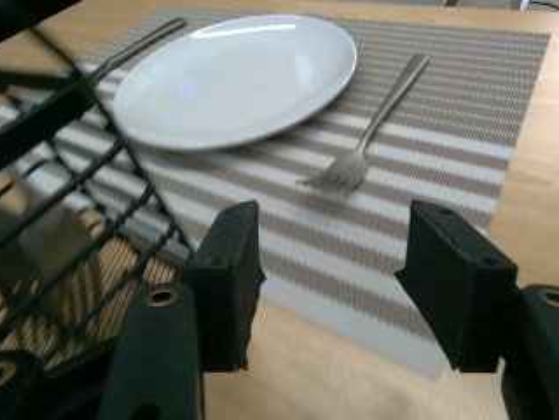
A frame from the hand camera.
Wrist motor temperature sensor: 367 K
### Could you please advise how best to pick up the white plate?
Grip it gently by the rim and keep it level so that it doesn't slip or chip.

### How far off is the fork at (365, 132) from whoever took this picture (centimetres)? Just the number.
24.8

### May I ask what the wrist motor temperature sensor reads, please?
367 K

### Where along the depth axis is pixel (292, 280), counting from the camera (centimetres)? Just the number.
19.0

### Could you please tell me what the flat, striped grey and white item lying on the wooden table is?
A placemat

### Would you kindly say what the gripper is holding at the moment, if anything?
Nothing; it's empty

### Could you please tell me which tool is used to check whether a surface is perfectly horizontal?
A spirit level

